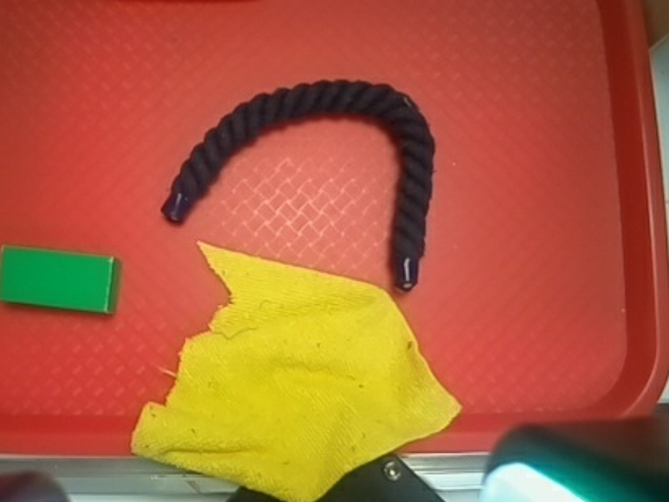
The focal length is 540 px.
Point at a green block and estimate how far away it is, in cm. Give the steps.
Position in the image: (34, 276)
Endpoints: (55, 308), (61, 253)
Size in pixels = sqrt((61 - 55)**2 + (308 - 253)**2) = 55 px
Real size ~ 2.8 cm
Distance from the camera = focal length * real size / size in pixels = 540 * 2.8 / 55 = 27.5 cm
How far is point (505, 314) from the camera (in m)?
0.283
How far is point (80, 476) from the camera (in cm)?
27.6
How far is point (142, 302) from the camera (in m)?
0.281
